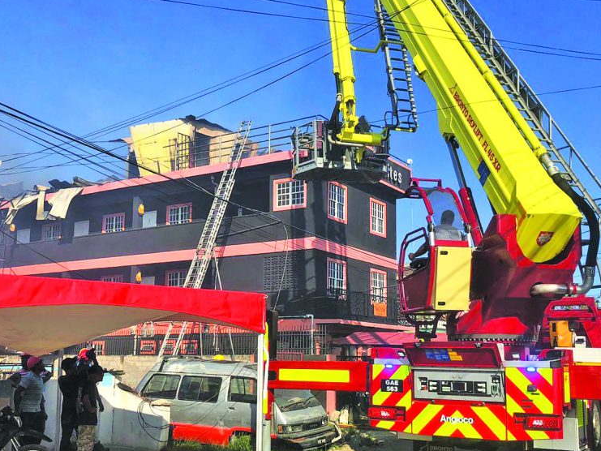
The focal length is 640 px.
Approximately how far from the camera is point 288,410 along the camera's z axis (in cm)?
1227

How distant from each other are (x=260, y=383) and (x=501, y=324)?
3672mm

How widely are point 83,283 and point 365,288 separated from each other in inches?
881

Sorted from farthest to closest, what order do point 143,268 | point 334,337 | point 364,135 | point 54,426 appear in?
point 143,268 → point 334,337 → point 364,135 → point 54,426

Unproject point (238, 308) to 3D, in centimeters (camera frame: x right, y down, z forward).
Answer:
(-78, 104, 792)

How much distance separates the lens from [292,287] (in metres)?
25.5

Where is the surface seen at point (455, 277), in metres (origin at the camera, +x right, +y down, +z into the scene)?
(2.24, 0.75, 9.15)

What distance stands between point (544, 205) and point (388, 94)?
7930 mm

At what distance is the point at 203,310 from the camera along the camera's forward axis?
760 cm

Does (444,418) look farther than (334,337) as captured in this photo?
No

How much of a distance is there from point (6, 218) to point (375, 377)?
31.0 meters

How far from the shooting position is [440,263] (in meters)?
9.17

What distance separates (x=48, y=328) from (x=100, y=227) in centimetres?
2581

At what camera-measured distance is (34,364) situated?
9.53 meters

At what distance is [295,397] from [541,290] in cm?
594

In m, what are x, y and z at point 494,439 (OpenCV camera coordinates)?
(2.56, 2.81, 8.21)

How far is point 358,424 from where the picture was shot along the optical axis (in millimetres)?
16987

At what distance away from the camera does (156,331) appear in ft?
90.3

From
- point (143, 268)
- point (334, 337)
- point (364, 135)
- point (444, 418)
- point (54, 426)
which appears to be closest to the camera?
point (444, 418)

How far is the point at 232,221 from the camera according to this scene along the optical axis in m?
27.5

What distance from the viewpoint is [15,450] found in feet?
28.3

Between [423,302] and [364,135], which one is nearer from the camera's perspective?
[423,302]

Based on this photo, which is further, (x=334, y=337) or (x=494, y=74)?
(x=334, y=337)
